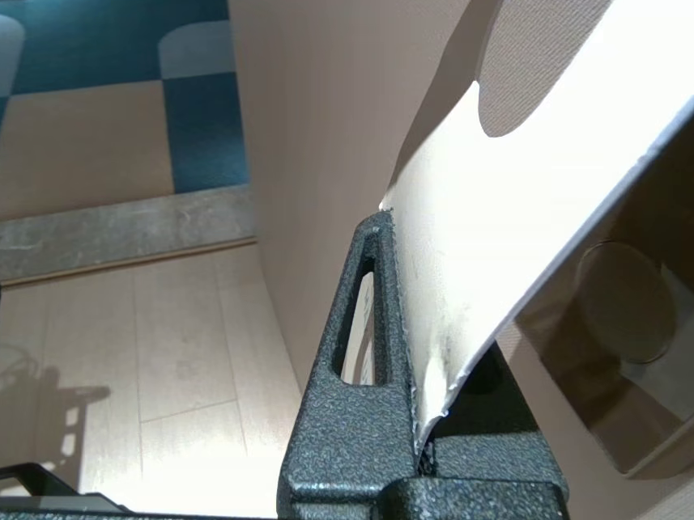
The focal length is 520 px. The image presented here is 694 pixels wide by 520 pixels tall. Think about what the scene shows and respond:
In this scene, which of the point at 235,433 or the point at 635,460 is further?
the point at 235,433

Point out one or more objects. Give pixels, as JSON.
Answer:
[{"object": "white sign", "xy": [522, 183]}]

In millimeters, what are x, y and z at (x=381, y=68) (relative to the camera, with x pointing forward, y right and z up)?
(317, 21, 116)

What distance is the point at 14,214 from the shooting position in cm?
151.4

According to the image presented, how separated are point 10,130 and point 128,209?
68.8 cm

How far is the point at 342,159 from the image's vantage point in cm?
44.2

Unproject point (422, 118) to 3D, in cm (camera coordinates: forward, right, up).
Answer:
(27.8, 4.0, 7.5)

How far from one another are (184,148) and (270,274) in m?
0.781

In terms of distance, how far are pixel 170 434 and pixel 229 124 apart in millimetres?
1151

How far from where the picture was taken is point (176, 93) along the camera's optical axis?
200.0cm

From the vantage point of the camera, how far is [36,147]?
1750 mm

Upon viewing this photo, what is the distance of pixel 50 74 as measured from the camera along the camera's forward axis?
2.106 metres

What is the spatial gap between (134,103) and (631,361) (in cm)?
209.5

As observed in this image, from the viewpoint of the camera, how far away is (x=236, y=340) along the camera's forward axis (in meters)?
1.214

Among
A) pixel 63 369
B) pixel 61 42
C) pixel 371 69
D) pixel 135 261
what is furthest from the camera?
pixel 61 42

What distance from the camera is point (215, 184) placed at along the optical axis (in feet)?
5.299

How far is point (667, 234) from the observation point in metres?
0.126

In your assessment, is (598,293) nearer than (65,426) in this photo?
Yes
